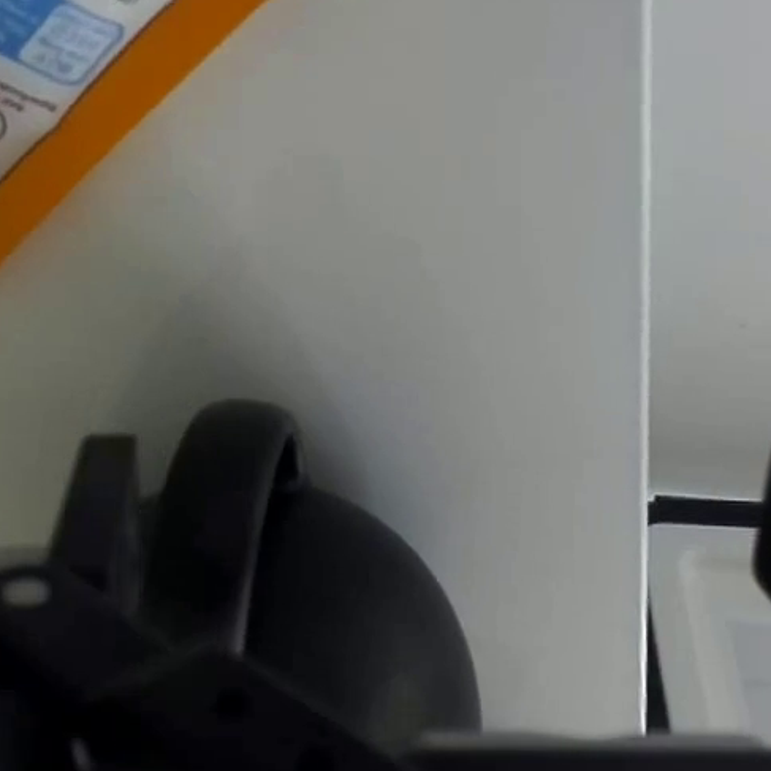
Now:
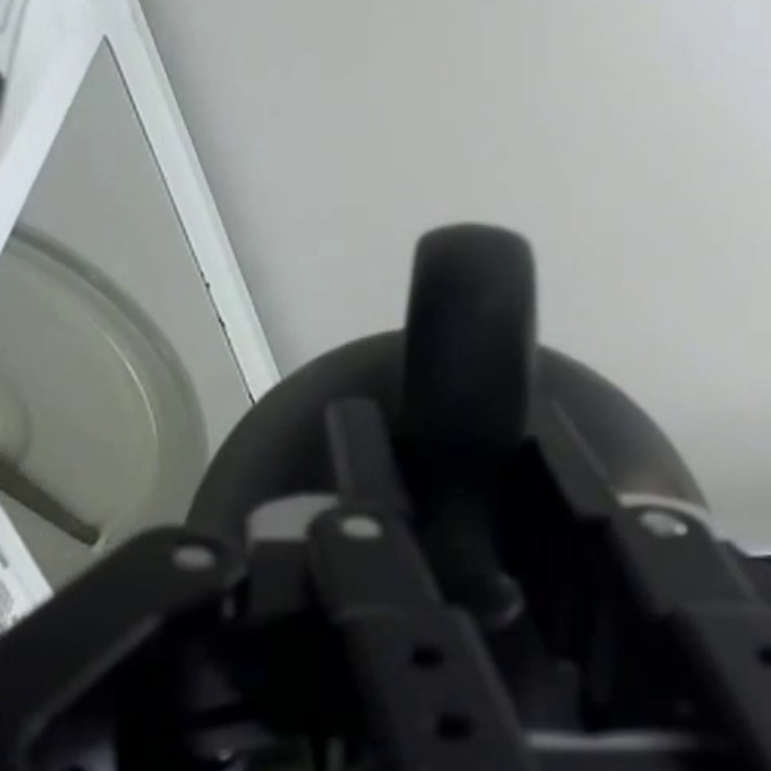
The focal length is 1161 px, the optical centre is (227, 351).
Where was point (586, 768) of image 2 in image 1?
on the gripper
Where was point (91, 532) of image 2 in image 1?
hidden
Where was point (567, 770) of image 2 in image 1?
on the gripper
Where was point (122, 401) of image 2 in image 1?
hidden
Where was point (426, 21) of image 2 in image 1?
out of view
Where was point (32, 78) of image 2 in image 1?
out of view
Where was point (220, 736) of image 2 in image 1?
on the gripper
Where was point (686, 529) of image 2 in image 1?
on the gripper
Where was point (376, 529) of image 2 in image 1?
on the gripper
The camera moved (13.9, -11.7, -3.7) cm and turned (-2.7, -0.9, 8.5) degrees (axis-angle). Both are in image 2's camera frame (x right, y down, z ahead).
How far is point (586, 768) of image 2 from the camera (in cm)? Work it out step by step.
Same point in image 1: it moves with the camera, so can't triangulate
Depth: about 9.3 cm
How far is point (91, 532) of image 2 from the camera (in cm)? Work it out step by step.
Same point in image 1: hidden, so can't triangulate
Depth: about 63.0 cm
